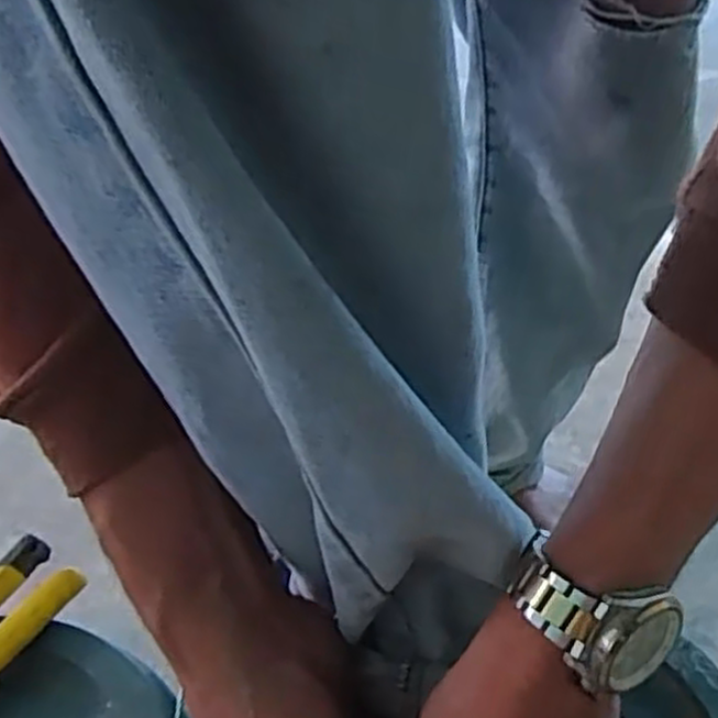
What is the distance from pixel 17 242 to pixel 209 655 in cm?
16.2

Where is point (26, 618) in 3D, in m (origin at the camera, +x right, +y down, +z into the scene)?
(-0.213, 0.171, 0.566)

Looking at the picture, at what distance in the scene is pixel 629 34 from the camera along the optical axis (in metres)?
0.51

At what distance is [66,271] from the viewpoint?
32.4cm

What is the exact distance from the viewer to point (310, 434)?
0.24m

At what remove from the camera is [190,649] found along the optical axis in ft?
1.08

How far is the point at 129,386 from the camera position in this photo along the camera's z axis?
33.6 centimetres

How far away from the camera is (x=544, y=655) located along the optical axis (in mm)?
290

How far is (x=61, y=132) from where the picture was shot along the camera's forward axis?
0.684 feet

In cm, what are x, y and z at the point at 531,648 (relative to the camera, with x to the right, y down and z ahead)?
(6.2, 10.4, 29.2)

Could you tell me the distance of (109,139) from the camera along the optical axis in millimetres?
199

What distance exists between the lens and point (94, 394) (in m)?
0.33

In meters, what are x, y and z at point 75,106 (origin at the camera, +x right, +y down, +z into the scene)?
(-0.057, -0.050, 0.198)
